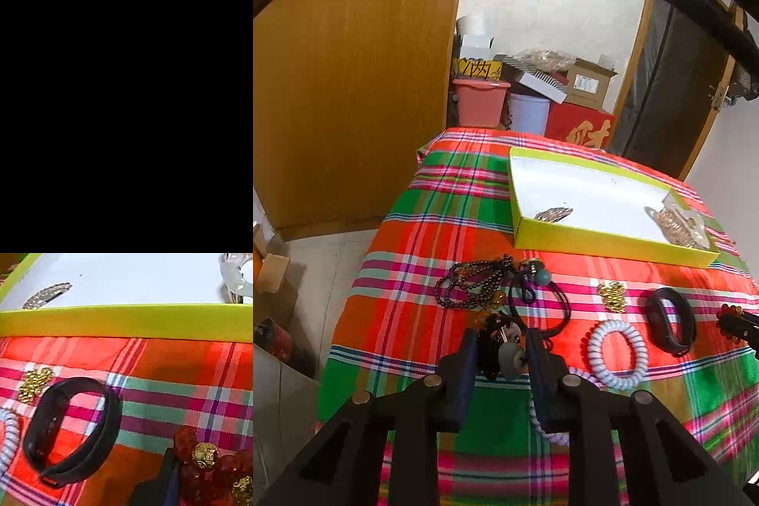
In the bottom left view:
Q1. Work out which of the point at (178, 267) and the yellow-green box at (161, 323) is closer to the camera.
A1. Looks like the yellow-green box at (161, 323).

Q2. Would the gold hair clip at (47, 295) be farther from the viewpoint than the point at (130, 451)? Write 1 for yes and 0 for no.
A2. 1

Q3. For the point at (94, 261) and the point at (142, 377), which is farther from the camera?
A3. That would be the point at (94, 261).

